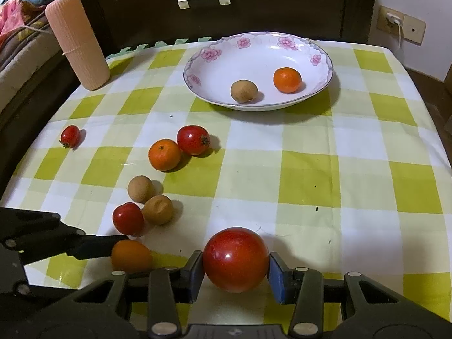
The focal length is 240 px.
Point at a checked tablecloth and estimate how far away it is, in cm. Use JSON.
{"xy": [310, 177], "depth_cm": 21.0}
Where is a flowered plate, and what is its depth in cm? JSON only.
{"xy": [317, 58], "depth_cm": 25.8}
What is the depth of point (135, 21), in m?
0.344
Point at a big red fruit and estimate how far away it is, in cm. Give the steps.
Pixel: (236, 260)
Edges: (235, 227), (235, 292)
Size in the image = 292 − 227 = 65 px
Real size ≈ 3.6 cm
Depth = focal length × real size ÷ size in the image = 240 × 3.6 ÷ 65 = 13.3 cm
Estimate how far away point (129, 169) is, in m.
0.243
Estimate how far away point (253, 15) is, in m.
0.313
